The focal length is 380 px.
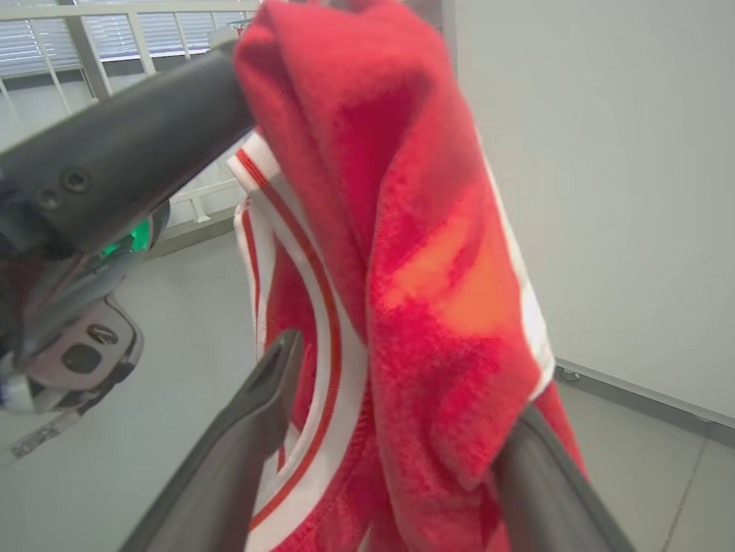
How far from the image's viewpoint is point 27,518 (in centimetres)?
67.8

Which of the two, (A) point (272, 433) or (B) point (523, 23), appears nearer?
(A) point (272, 433)

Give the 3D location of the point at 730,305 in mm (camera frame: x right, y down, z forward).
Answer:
(535, 42, 526)

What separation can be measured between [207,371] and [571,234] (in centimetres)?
96.1

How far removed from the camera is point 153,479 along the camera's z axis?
0.730 m

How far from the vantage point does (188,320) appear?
1.337 metres

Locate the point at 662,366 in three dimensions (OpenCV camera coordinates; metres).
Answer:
(0.514, 0.156, 0.624)

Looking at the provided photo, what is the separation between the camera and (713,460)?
59.4 cm

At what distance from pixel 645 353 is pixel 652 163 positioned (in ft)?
1.066

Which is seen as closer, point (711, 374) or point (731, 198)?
point (731, 198)

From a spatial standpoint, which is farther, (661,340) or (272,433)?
(661,340)

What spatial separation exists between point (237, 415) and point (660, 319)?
73.7 centimetres

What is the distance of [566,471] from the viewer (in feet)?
0.206

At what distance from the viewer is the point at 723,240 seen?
19.96 inches

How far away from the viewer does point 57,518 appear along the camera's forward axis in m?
0.672

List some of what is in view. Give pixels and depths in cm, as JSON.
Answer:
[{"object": "clothing", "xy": [420, 231], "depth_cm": 8.1}]

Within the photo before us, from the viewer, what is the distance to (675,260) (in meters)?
0.558

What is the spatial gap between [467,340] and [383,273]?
21 mm
